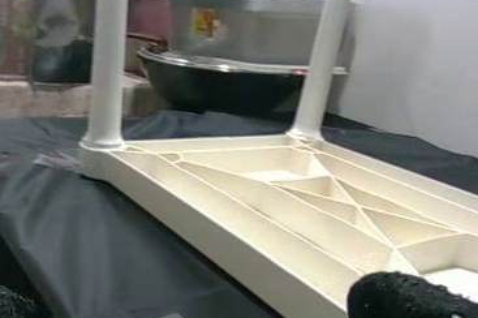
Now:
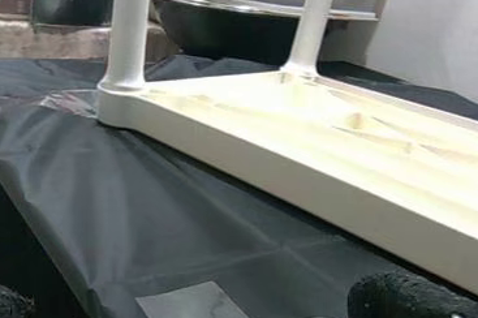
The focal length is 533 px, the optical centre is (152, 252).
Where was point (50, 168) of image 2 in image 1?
[43, 219]
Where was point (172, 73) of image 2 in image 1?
[156, 128]
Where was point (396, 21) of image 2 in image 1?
[364, 75]
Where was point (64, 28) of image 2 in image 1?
[61, 86]
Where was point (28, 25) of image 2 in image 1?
[27, 84]
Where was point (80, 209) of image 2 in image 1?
[68, 254]
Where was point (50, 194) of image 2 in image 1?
[42, 242]
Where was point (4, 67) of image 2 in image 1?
[4, 126]
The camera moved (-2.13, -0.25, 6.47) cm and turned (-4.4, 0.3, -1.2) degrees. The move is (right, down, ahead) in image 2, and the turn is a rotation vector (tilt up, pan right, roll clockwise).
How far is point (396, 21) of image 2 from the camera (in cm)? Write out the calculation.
Same point in image 1: (364, 75)
Lens distortion: small
Without the rotation = (364, 75) rotated by (4.4, -0.3, 1.2) degrees = (371, 33)
Shift in x = 371 − 396 = -25 px
Pixels from centre = 371 − 152 = 219 px
Depth = (focal length × move right − pixels from centre × move ahead) / shift = (533 × (-2.13) − 219 × 6.47) / (-25) = (-1135.29 − 1416.93) / (-25) = -2552.22 / (-25) = 102.1 cm
